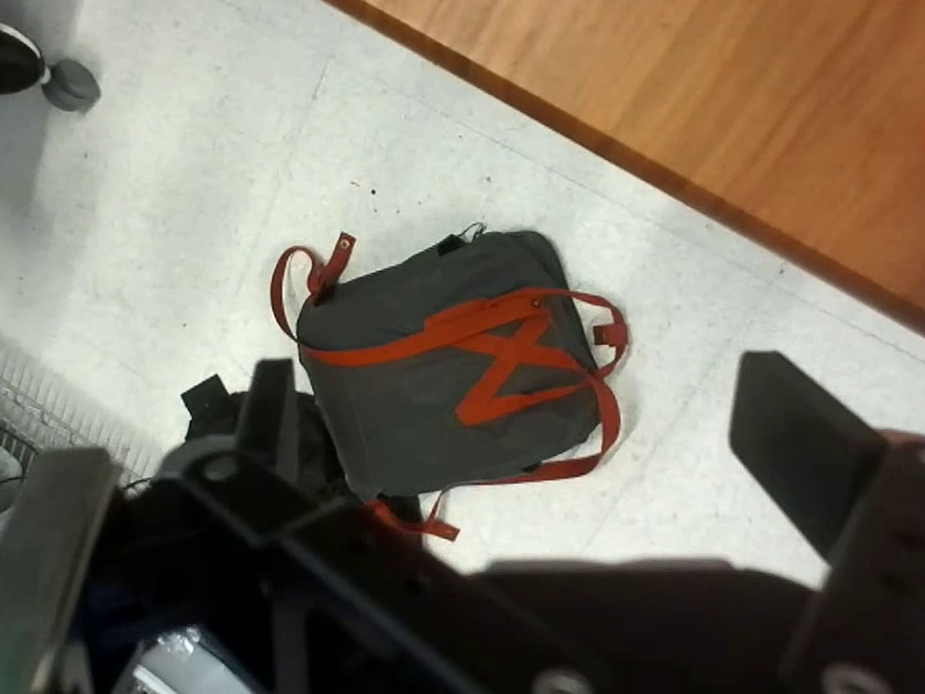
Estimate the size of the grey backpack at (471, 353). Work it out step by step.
Actual size ~ 40.8 cm
Edges: (309, 373), (627, 335)
Size in the image = sqrt((627 - 309)**2 + (373 - 335)**2) = 320 px
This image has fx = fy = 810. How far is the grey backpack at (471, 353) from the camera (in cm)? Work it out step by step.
Depth = focal length * actual size / size in the image = 810 * 40.8 / 320 = 103.3 cm
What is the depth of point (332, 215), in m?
1.094
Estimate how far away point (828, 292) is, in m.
0.915
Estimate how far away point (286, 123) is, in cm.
109.1
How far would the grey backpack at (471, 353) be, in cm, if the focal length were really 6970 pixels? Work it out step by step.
Depth = focal length * actual size / size in the image = 6970 * 40.8 / 320 = 888.7 cm
